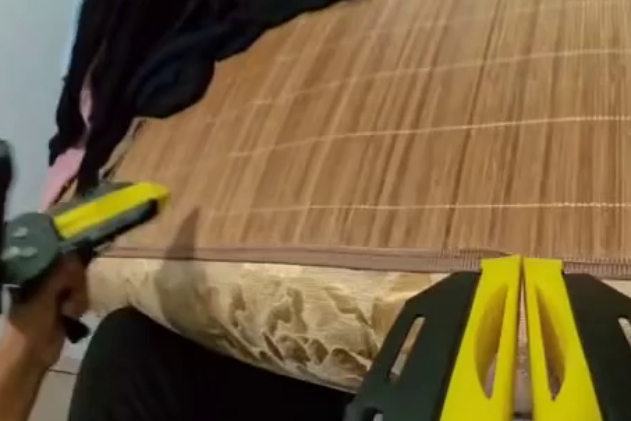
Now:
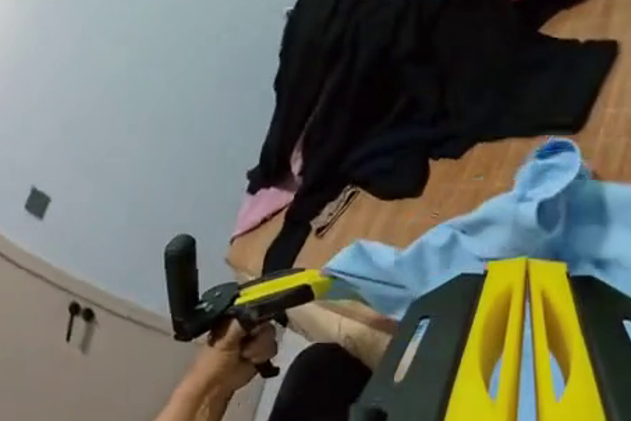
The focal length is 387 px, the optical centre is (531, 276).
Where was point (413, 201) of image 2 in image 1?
[193, 109]
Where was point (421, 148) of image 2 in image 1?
[206, 49]
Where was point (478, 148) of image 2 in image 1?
[265, 35]
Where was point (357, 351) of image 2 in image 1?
[137, 297]
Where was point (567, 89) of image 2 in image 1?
out of view
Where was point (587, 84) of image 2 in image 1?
out of view
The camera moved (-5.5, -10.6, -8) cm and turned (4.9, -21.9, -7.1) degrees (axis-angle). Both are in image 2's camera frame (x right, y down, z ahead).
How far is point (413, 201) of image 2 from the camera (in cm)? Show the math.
In image 1: (193, 109)
Lens distortion: too large to triangulate
Depth ≈ 60.7 cm
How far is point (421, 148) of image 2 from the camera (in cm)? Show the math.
In image 1: (206, 49)
Lens distortion: too large to triangulate
Depth ≈ 62.0 cm
